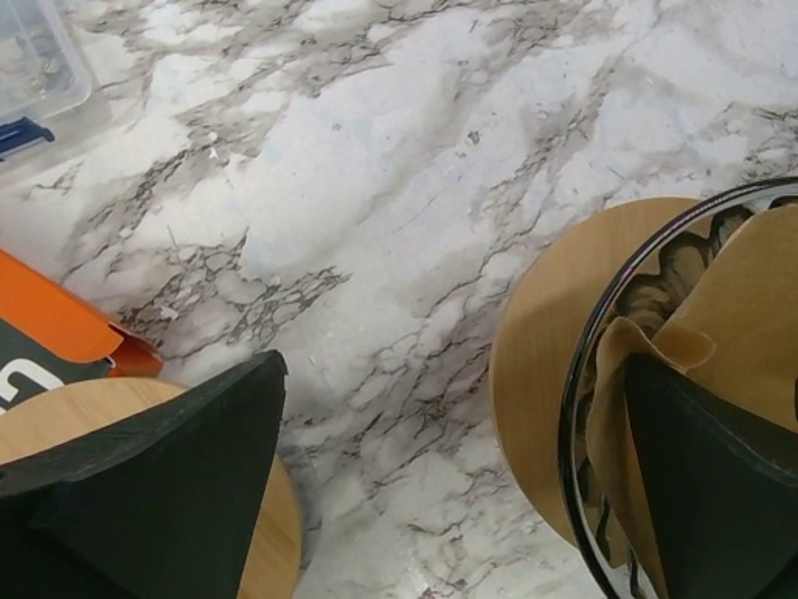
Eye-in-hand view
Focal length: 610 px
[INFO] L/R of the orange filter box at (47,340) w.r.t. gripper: left
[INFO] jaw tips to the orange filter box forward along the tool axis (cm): 6.3
